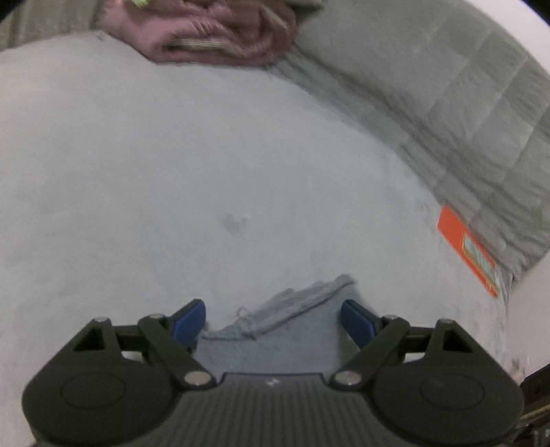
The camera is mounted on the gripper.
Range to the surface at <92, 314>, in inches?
Approx. 5.0 inches.
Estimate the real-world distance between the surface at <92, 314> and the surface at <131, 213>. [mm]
Approx. 93 millimeters.
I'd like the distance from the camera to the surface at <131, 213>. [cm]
Approx. 18.9 centimeters.
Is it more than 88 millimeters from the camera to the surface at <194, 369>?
No.
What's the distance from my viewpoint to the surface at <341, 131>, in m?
Approx. 0.537 meters.
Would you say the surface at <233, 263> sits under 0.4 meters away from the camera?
Yes.
